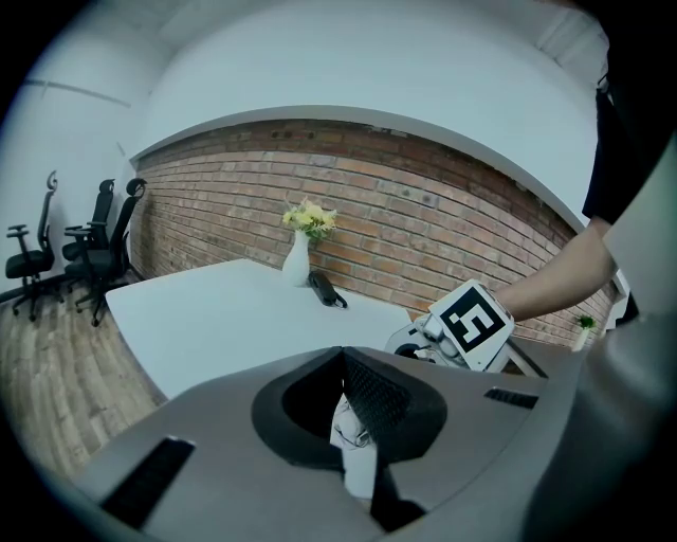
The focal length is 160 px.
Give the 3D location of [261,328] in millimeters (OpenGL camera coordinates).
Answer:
(-177, -132, -330)

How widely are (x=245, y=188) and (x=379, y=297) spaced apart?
2.678 ft

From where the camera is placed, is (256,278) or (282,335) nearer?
(282,335)

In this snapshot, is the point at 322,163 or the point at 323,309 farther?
the point at 322,163

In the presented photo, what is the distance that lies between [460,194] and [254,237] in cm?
93.1

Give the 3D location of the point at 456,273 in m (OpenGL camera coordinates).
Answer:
(0.483, -0.013, -0.576)

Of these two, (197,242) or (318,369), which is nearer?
(318,369)

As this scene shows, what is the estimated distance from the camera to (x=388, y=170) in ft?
1.81

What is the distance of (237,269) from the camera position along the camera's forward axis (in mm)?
593

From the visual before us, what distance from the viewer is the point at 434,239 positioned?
57.1 centimetres

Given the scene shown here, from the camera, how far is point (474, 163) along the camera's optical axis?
471 millimetres

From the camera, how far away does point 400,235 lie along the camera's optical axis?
0.59m

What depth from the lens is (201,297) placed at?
0.35 m

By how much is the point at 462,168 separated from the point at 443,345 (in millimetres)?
710

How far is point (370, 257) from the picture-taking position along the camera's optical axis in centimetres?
63.2

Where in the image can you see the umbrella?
(359, 449)

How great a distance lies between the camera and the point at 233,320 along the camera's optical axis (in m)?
0.32

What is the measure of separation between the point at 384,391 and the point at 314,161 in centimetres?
75.4
